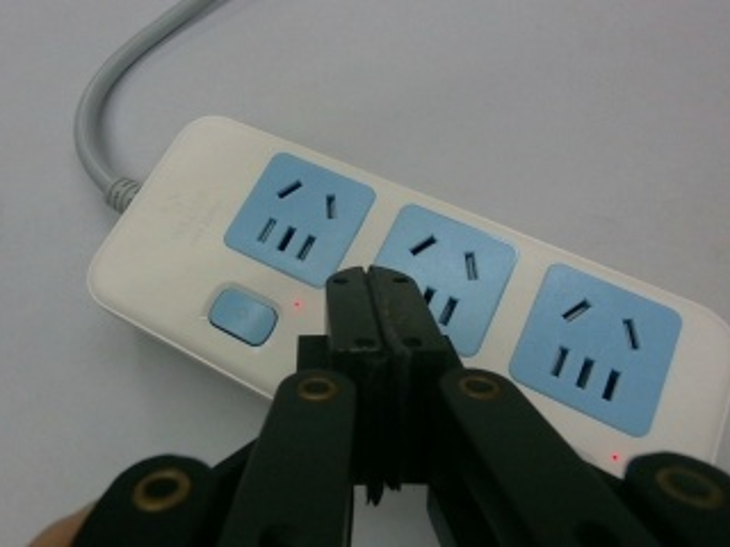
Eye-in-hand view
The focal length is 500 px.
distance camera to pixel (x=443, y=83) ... 7.6 inches
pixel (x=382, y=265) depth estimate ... 5.4 inches
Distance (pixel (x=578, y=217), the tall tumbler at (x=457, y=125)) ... not visible
